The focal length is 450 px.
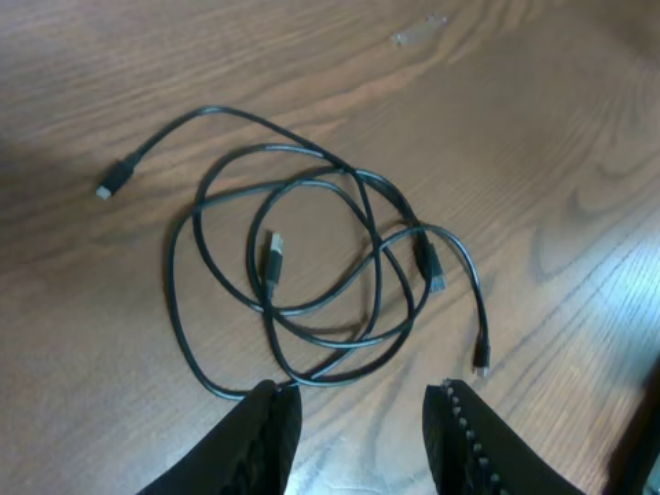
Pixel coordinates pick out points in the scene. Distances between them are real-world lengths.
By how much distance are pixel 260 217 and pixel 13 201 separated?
0.144 metres

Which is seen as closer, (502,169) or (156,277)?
(156,277)

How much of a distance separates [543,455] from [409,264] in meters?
0.191

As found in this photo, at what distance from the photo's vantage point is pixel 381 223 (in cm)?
35.8

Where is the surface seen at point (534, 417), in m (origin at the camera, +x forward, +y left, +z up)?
(0.356, -0.169, -0.141)

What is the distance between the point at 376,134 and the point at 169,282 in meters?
0.205

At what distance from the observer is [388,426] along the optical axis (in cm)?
31.2

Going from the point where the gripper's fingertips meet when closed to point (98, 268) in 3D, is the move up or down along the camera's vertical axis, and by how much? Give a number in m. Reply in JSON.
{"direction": "up", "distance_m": 0.021}

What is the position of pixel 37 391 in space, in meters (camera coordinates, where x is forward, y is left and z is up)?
(0.251, 0.157, -0.078)

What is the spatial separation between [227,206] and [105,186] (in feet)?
0.247

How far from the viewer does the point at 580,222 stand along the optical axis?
1.449 ft

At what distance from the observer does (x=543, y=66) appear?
49.2 centimetres

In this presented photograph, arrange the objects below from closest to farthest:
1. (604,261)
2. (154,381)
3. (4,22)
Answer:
(154,381) → (4,22) → (604,261)

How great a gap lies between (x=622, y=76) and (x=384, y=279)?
463 millimetres

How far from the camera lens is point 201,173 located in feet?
1.040

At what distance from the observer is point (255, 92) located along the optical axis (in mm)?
350

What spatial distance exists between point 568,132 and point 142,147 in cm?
42.7

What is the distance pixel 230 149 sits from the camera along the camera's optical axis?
12.98 inches

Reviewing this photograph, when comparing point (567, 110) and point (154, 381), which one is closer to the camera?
point (154, 381)

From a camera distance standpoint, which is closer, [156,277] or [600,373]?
[156,277]

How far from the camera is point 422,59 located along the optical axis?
42.6 centimetres

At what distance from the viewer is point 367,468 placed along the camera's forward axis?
0.299 metres

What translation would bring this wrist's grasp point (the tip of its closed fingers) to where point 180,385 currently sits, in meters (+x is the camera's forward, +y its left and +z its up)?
(0.180, 0.095, -0.049)

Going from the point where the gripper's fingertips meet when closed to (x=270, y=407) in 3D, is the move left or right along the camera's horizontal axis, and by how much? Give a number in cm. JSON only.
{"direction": "left", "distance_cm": 1.7}

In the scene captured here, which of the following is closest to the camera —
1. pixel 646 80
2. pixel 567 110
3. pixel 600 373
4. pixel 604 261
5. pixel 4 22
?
pixel 4 22

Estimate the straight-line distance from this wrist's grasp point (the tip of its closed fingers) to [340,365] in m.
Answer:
0.223

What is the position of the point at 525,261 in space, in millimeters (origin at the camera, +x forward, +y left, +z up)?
(400, -181, -13)
